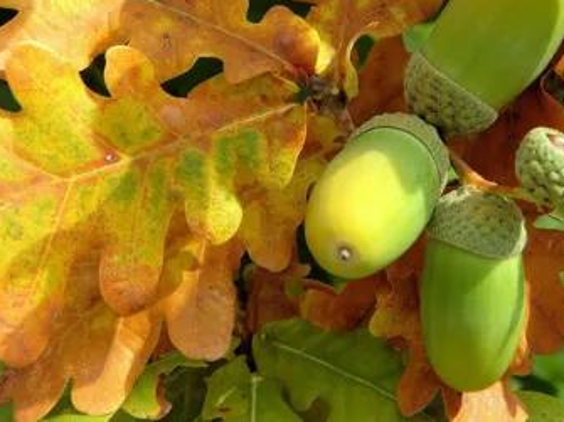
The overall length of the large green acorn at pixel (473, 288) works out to 3 cm.
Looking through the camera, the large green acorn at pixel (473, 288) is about 29 cm away.
